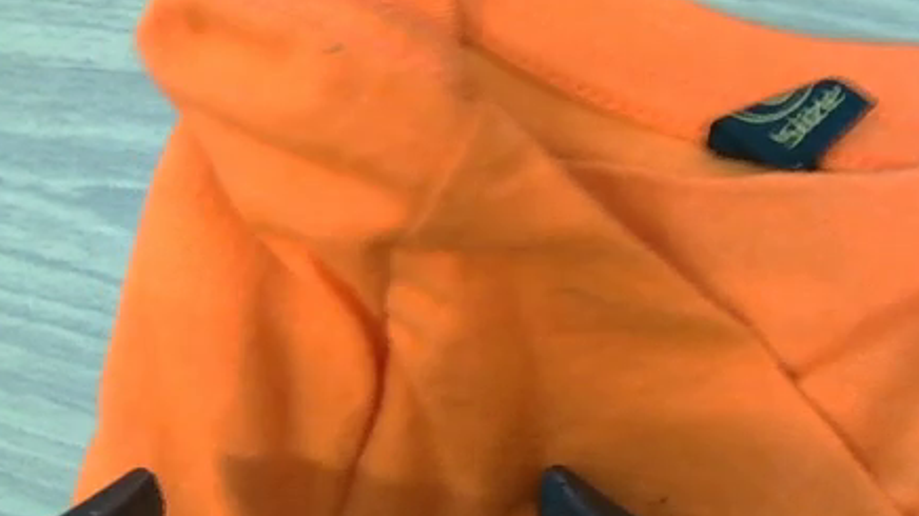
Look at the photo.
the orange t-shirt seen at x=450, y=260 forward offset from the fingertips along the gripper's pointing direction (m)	0.027
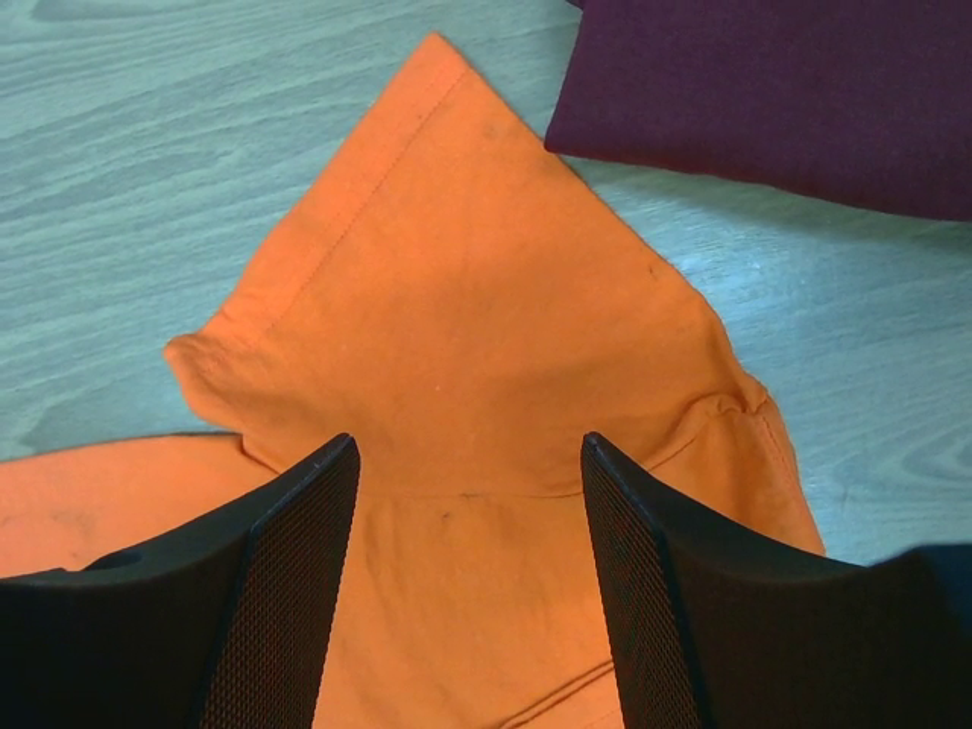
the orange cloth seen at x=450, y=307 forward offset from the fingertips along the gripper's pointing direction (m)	0.079
